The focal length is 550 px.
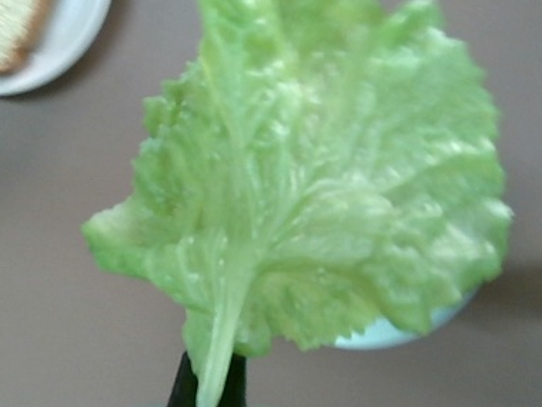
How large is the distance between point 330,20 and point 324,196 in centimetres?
4.9

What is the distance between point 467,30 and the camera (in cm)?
39.1

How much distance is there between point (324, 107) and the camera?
0.144 m

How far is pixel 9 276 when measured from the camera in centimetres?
46.5

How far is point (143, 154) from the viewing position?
15.0 centimetres

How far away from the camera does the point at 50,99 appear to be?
0.428 metres

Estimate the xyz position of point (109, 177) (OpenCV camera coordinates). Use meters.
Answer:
(-0.130, -0.021, 0.439)

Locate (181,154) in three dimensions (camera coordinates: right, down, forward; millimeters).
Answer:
(-23, -13, 144)

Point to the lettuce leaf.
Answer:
[314, 184]

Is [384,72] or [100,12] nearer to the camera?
[384,72]

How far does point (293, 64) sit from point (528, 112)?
1.037 ft

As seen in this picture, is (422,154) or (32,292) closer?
(422,154)

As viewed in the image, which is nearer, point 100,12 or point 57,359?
point 100,12

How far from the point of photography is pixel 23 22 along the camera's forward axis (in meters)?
0.393

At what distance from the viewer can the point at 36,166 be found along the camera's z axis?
0.442 metres

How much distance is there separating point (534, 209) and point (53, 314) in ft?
1.299

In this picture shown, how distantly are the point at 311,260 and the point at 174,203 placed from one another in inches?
1.50

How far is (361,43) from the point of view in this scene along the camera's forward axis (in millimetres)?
150
